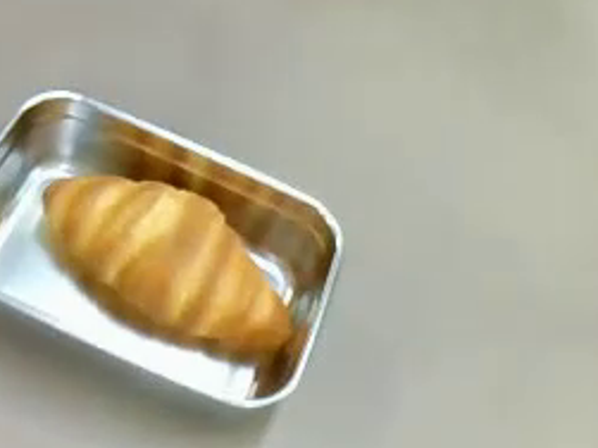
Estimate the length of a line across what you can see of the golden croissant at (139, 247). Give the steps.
Real size ≈ 14.0 cm
Edges: (46, 208), (289, 312)
Size in the image = sqrt((289 - 46)^2 + (312 - 208)^2) = 264 px
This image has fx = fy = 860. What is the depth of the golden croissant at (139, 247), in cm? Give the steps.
Depth = focal length * real size / size in the image = 860 * 14.0 / 264 = 45.6 cm
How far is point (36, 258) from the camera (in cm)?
45.4
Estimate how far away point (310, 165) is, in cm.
53.7
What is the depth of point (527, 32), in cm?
67.0
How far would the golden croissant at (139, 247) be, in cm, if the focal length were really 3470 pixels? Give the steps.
Depth = focal length * real size / size in the image = 3470 * 14.0 / 264 = 184.0 cm
